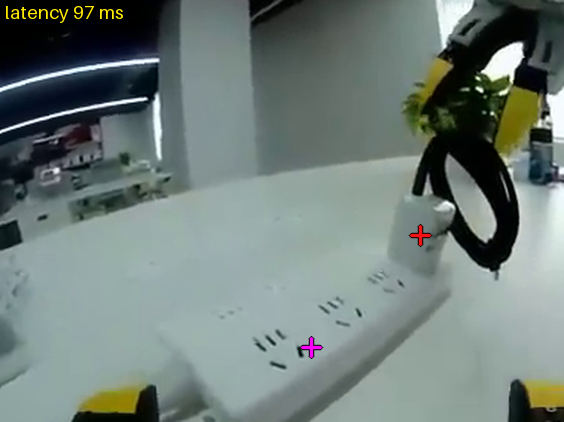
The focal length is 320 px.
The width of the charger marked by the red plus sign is 39 mm.
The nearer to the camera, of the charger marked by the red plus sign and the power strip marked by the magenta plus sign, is the power strip.
